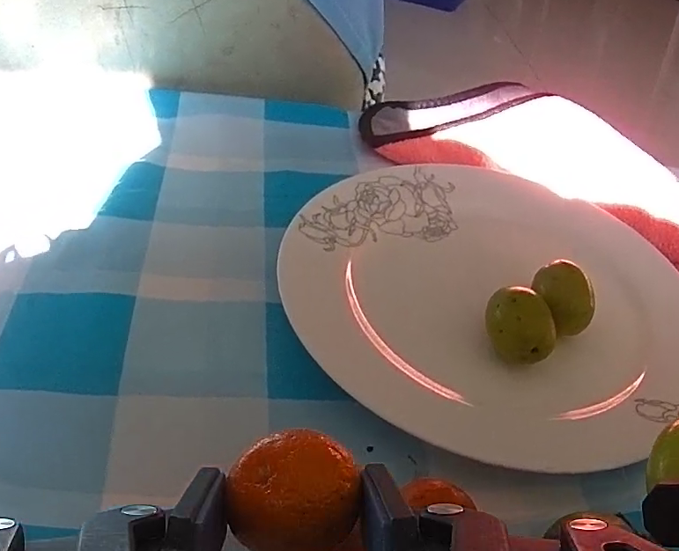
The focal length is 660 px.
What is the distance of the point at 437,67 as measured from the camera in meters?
1.414

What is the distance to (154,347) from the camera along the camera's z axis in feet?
0.830

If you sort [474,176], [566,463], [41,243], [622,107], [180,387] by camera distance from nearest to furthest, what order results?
[566,463], [180,387], [41,243], [474,176], [622,107]

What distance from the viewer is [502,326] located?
0.253 metres

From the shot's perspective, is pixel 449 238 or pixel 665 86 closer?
pixel 449 238

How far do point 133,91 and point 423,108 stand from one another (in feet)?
0.640

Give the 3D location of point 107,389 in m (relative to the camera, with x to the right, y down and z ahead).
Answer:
(-0.087, 0.042, 0.232)

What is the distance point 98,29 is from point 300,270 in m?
0.247

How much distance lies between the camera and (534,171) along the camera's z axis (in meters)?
0.376

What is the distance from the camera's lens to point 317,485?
0.438 feet

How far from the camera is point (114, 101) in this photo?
16.14 inches

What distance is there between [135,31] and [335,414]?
300 millimetres

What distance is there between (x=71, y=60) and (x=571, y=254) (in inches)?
13.41

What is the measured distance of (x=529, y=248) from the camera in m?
0.329

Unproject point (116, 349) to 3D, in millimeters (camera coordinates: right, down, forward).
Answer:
(-88, 29, 249)

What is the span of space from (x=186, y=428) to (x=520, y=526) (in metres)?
0.122

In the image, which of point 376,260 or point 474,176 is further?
point 474,176

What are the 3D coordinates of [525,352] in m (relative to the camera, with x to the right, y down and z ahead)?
(0.073, 0.030, 0.251)

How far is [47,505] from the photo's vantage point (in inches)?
7.54

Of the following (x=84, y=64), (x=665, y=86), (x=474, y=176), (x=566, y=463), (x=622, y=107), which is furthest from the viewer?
(x=665, y=86)

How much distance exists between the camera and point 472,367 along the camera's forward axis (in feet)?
0.847

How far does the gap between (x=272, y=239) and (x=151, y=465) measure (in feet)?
0.461

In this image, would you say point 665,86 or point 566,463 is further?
point 665,86
